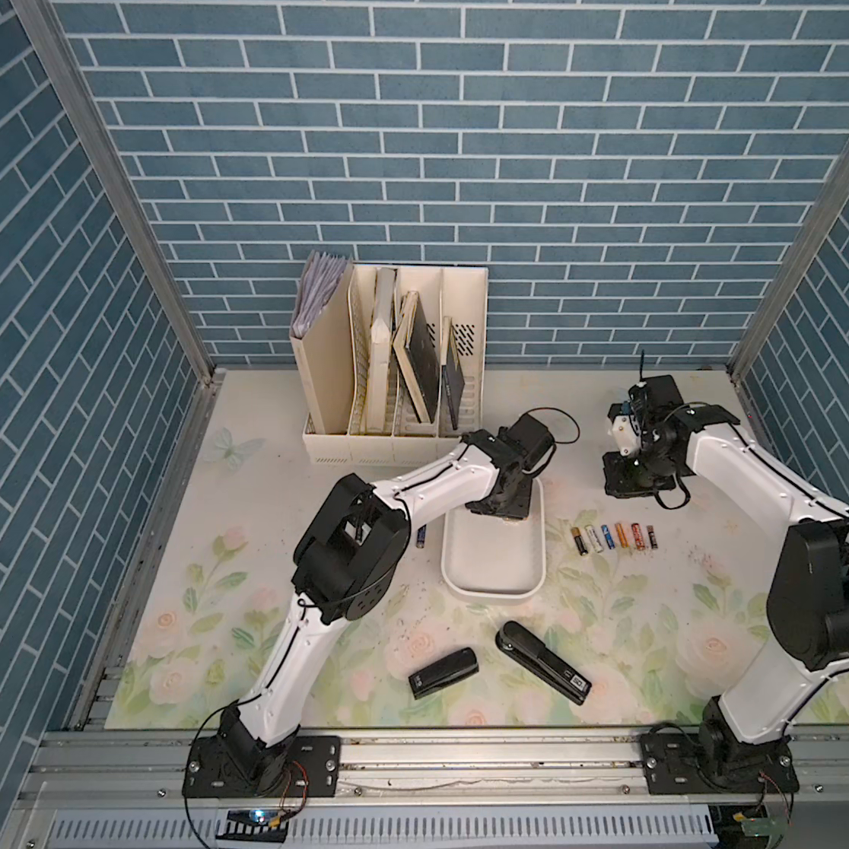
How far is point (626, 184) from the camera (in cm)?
95.0
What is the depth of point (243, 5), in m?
0.755
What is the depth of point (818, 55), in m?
0.808
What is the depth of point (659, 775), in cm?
74.1
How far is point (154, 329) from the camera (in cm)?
107.9
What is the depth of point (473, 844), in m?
0.702
